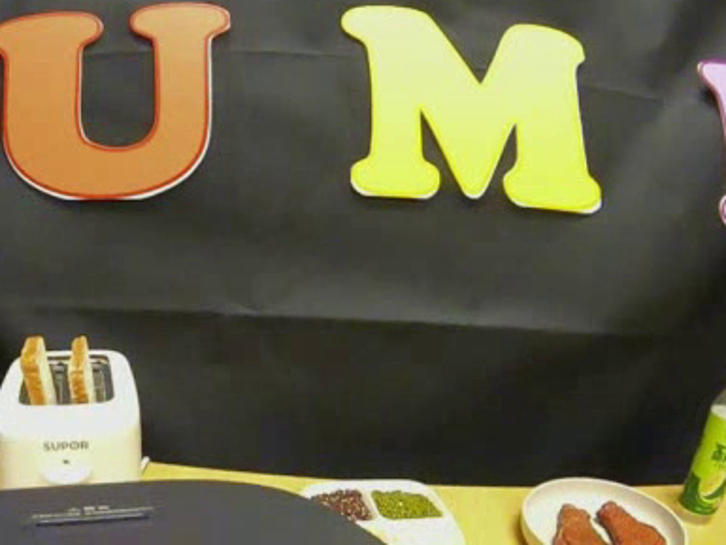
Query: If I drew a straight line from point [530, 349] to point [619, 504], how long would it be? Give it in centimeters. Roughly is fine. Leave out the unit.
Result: 26
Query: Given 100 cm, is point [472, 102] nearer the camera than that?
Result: yes
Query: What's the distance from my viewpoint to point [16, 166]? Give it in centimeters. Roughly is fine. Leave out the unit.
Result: 65
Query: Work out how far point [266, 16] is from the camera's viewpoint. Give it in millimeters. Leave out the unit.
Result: 703
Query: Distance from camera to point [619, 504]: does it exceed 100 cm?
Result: no
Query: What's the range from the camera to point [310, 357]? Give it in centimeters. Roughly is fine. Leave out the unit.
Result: 74
